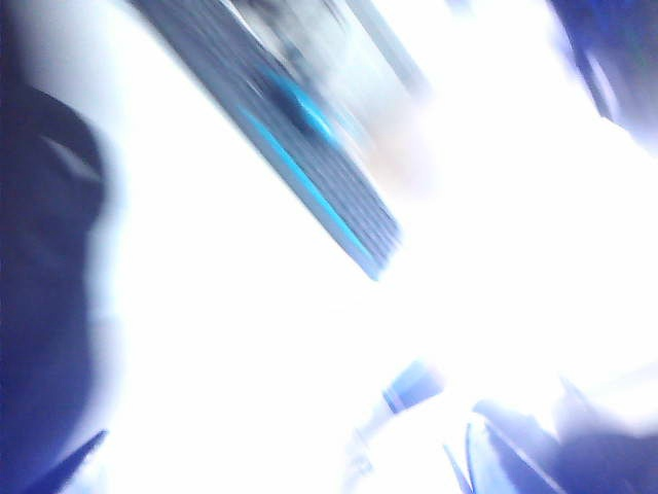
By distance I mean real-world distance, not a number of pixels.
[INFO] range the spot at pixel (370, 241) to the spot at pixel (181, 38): 27 centimetres.
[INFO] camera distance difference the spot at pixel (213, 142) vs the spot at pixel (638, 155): 11 centimetres.
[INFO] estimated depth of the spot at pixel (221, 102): 45 centimetres.
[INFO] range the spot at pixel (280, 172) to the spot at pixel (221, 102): 9 centimetres.
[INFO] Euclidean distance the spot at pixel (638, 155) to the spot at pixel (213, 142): 33 centimetres.
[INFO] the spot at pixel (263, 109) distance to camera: 47 centimetres.
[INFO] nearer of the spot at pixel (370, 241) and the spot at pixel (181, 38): The spot at pixel (181, 38).
